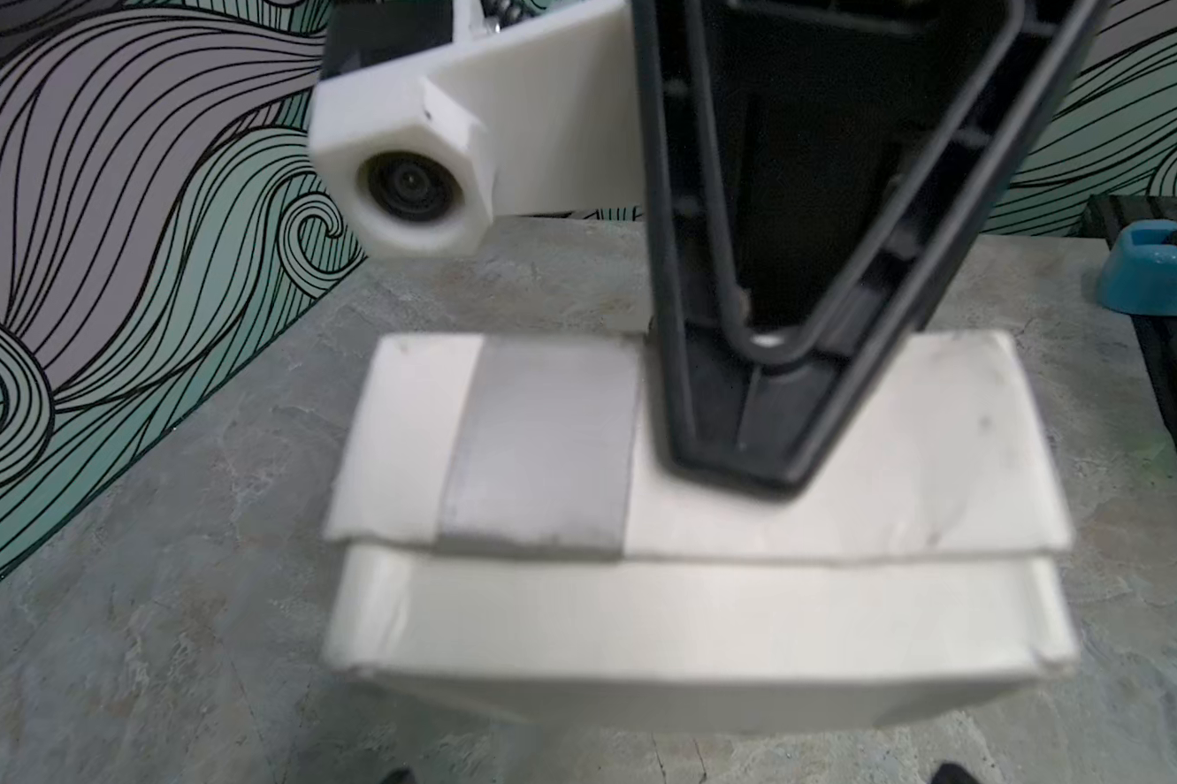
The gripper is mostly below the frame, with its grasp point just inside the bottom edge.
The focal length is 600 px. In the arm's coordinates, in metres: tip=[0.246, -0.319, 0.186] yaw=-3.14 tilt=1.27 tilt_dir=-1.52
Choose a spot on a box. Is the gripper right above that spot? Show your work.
Box: at (699, 631)
Spot straight below the gripper: (674, 781)
Error right in the picture ≈ 0.009 m
Error up in the picture ≈ -0.002 m
Picture right, in the arm's axes = (cos(yaw), sin(yaw)) = (cos(-3.14), sin(-3.14)) = (-1.000, -0.002)
Picture up, in the arm's axes = (-sin(yaw), cos(yaw)) = (0.002, -1.000)
Move = error right · picture right + error up · picture up = 0.009 · (-1.000, -0.002) + (-0.002) · (0.002, -1.000) = (-0.009, 0.002) m
Goal = tip + move = (0.246, -0.319) + (-0.009, 0.002) = (0.237, -0.317) m
Length of the move = √((-0.009)² + 0.002²) = 0.009 m
Lined up (within 0.02 m)? 0.009 < 0.02, so yes
